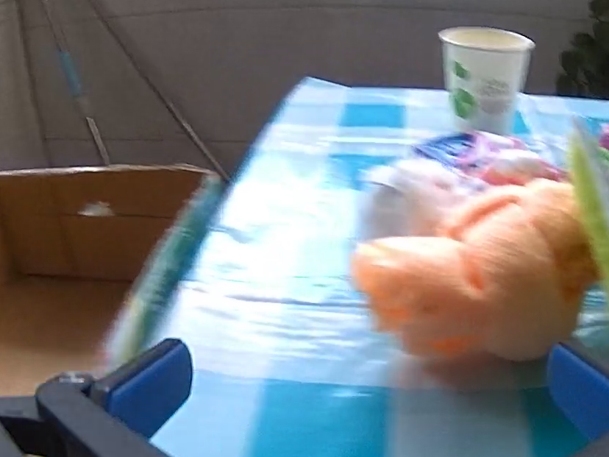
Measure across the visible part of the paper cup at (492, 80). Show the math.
Real span ≈ 6.4 cm
Edges: (444, 76), (524, 83)
Span in pixels = √((524 - 444)² + (83 - 76)²) = 80 px
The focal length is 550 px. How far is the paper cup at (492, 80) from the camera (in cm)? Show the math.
Distance from the camera = focal length · real span / span in pixels = 550 · 6.4 / 80 = 44.0 cm
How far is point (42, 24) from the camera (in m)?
1.033
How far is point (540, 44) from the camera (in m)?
0.995
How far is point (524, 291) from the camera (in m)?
0.209
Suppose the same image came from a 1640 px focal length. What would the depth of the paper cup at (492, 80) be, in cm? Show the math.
Distance from the camera = focal length · real span / span in pixels = 1640 · 6.4 / 80 = 131.2 cm
